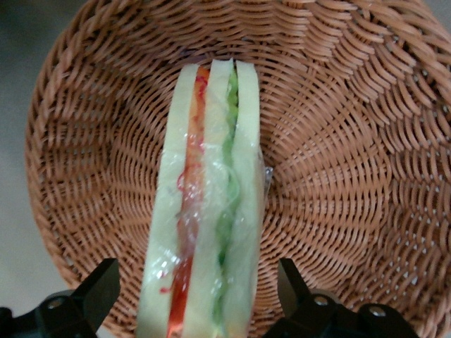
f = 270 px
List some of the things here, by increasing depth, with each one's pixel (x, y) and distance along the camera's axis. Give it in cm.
1. wrapped sandwich: [200, 272], 12.7 cm
2. brown wicker basket: [356, 96], 17.4 cm

